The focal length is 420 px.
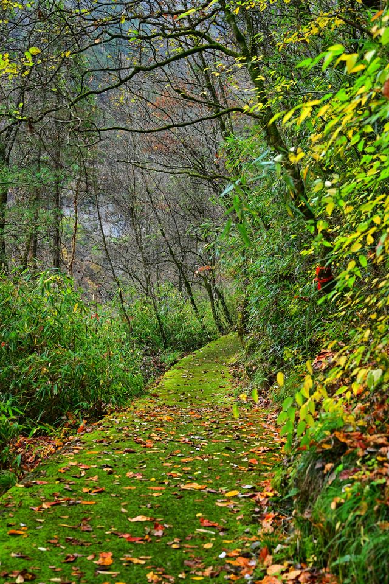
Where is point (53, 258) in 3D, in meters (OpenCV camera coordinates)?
(-3.67, -0.86, 10.86)

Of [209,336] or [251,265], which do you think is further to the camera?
[209,336]

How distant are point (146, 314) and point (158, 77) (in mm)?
6633

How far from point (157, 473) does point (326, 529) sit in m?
1.73

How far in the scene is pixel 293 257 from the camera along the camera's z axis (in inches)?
202

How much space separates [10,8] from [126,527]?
7.37m

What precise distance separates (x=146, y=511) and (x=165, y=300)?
37.6 feet

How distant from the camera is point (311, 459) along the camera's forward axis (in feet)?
7.45

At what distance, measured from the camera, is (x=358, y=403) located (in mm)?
2498

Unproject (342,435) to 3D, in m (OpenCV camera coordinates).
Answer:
(0.75, 0.73, 2.13)

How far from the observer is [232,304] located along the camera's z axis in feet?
49.4

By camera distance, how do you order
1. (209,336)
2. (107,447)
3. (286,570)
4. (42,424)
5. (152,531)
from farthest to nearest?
(209,336) → (42,424) → (107,447) → (152,531) → (286,570)

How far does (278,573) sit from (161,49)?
56.4 feet

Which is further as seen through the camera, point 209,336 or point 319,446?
point 209,336

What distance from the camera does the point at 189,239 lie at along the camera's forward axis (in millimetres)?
16172

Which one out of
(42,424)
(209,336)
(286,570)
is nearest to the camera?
(286,570)

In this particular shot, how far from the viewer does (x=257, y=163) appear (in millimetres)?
1944

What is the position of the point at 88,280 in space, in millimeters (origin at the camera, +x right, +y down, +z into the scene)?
(-4884, -546, 19281)

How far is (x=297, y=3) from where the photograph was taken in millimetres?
5461

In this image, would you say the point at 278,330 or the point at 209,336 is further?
the point at 209,336

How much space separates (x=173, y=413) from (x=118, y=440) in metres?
1.54

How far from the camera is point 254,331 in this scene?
23.3 ft

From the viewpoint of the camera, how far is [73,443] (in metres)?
4.01
